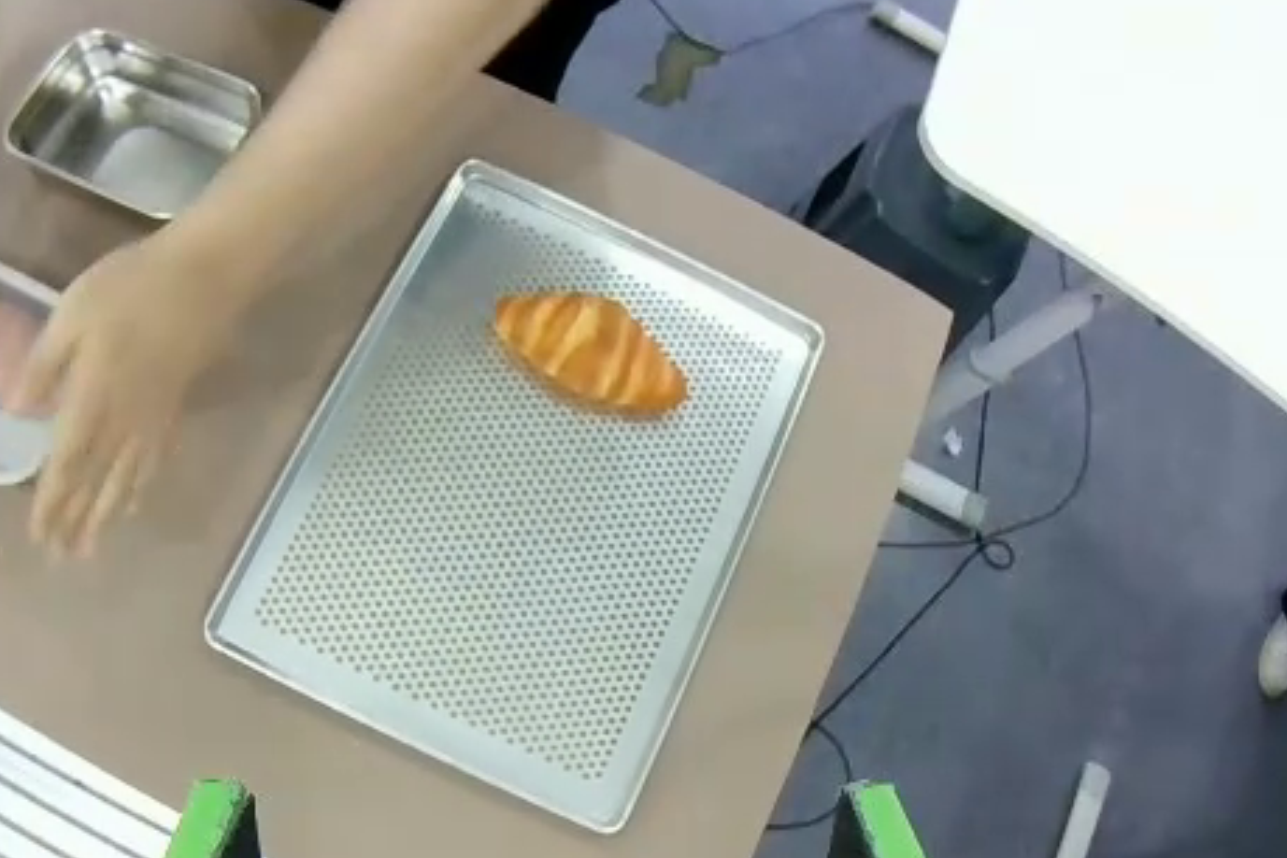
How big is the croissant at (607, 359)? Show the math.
Actual span ≈ 13.2 cm
Opposite edges: (518, 294), (672, 407)
Span in pixels = √((672 - 518)² + (407 - 294)²) = 191 px
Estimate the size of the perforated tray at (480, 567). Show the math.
Actual span ≈ 40.4 cm
Opposite edges: (405, 740), (649, 241)
Span in pixels = √((649 - 405)² + (740 - 241)²) = 555 px
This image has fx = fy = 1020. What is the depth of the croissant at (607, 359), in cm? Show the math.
Depth = focal length · actual span / span in pixels = 1020 · 13.2 / 191 = 70.5 cm
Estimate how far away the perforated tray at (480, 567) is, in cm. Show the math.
Depth = focal length · actual span / span in pixels = 1020 · 40.4 / 555 = 74.2 cm
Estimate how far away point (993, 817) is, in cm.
161.3
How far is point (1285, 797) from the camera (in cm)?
169.2
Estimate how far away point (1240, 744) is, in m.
1.701
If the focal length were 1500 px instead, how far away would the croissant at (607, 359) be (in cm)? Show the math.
Depth = focal length · actual span / span in pixels = 1500 · 13.2 / 191 = 103.7 cm
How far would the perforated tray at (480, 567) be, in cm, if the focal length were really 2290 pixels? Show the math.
Depth = focal length · actual span / span in pixels = 2290 · 40.4 / 555 = 166.7 cm
